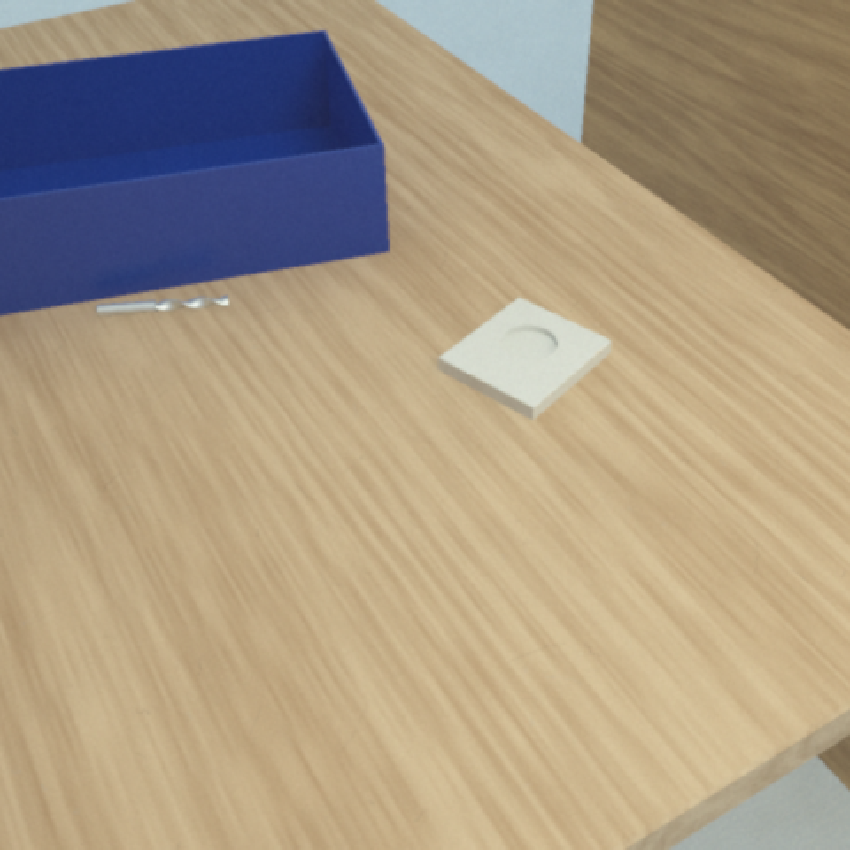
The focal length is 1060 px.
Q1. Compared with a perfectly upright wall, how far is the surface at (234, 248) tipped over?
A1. 0 degrees

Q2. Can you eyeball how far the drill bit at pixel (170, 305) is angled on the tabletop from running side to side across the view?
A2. 6 degrees

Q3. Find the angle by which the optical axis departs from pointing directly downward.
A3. 47 degrees

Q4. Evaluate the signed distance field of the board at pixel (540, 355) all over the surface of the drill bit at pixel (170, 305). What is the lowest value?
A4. 0.13 m

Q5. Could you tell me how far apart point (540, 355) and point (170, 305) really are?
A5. 0.21 m

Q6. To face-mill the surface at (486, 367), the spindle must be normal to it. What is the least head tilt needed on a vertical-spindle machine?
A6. 0 degrees

